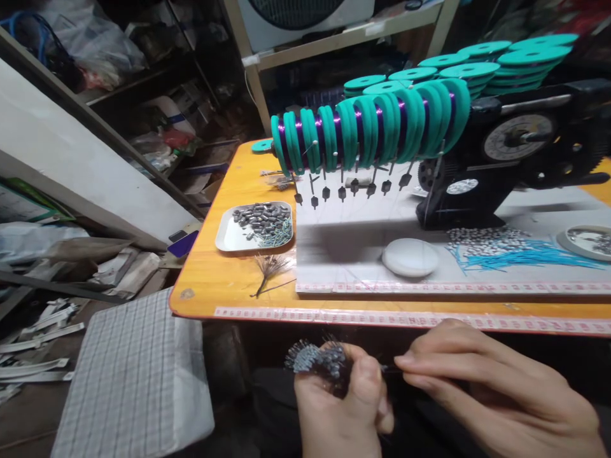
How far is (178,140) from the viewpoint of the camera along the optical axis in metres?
0.985

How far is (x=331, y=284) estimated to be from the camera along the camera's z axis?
26.2 centimetres

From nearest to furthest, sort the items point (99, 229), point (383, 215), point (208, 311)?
point (208, 311)
point (383, 215)
point (99, 229)

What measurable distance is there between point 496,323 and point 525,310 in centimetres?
3.6

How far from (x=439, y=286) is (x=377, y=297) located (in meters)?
0.068

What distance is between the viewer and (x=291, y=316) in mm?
254

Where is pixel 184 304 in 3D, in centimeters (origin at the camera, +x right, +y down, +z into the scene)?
(-17.9, 14.8, 27.4)

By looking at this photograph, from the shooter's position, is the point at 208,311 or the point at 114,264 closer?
the point at 208,311

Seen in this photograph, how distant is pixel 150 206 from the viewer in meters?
0.807

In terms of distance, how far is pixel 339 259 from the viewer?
0.287 m

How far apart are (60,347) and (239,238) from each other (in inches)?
32.74

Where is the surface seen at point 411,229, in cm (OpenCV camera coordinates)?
(14.4, 0.1, 31.2)

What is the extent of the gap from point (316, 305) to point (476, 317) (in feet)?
0.543

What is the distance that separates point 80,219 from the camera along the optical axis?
0.667m

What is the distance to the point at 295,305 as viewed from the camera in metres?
0.263

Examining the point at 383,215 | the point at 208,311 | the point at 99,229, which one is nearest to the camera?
the point at 208,311

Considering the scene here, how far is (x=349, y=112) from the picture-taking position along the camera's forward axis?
180mm

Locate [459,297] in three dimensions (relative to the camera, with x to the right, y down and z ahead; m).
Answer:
(0.162, 0.097, 0.251)

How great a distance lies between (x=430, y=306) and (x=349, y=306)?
85 mm

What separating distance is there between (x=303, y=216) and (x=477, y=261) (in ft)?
0.755

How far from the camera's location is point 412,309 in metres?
0.251

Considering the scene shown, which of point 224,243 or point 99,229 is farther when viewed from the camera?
point 99,229

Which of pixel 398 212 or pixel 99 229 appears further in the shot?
pixel 99 229
